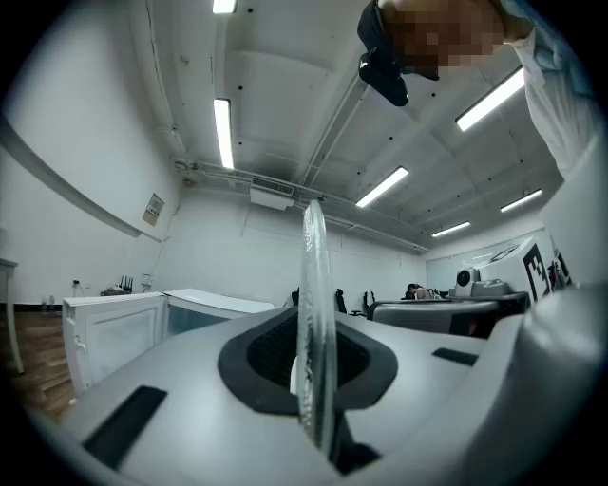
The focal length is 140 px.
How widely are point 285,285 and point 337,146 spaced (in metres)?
3.017

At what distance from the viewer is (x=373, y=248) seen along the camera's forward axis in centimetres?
408.5

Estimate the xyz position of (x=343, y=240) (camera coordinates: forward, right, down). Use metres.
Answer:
(3.820, 1.102, -0.016)

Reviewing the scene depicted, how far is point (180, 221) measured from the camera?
2.679m

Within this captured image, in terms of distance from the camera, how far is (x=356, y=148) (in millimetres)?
2313

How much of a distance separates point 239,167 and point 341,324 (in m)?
3.617

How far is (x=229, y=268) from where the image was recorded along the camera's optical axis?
2.822 meters

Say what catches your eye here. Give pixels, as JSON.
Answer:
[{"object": "plate", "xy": [313, 305]}]

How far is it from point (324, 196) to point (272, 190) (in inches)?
41.73

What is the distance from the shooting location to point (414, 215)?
13.310ft

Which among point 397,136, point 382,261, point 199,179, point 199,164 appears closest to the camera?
point 397,136

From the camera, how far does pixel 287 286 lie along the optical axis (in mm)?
3103

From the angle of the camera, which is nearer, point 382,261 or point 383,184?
point 383,184

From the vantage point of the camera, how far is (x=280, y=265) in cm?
318.5

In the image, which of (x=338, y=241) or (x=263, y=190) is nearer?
(x=263, y=190)

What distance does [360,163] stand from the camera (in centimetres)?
263.4

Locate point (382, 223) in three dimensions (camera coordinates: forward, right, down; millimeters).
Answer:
(4074, 2443, -545)

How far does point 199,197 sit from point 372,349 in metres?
3.986
